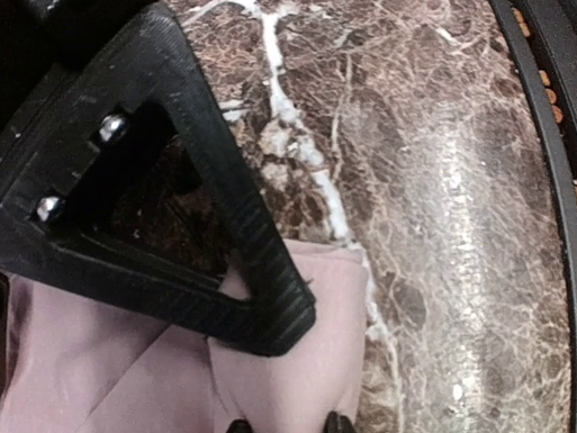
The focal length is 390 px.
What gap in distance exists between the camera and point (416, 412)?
0.336 ft

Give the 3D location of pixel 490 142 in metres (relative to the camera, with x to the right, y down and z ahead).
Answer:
(0.071, -0.027, 0.122)

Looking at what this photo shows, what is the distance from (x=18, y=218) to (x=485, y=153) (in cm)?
13.7

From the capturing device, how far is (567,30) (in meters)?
0.129

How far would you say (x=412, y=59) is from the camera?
13.6 centimetres

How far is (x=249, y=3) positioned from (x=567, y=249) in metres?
0.163

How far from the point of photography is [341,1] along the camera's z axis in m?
0.150

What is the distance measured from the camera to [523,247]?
11.0cm

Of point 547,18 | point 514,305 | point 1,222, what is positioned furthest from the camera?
point 547,18

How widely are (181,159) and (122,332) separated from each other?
6.6 cm

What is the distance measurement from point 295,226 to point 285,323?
0.045 meters

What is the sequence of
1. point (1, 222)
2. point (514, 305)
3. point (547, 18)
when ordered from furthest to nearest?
point (547, 18) > point (514, 305) > point (1, 222)

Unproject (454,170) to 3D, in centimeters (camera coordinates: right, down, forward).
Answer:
(5.6, -1.6, 12.1)

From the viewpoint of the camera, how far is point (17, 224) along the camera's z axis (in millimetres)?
65

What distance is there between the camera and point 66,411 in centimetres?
11.2

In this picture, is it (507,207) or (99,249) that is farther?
(507,207)

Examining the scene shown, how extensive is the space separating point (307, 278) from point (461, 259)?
0.054 meters

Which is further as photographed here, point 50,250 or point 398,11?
point 398,11

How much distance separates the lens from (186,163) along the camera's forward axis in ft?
0.454

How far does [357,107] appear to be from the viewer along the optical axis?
13.4 cm

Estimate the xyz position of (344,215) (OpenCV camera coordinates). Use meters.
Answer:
(0.018, 0.000, 0.123)

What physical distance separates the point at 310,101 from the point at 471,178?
6.3 centimetres

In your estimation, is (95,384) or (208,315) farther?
(95,384)
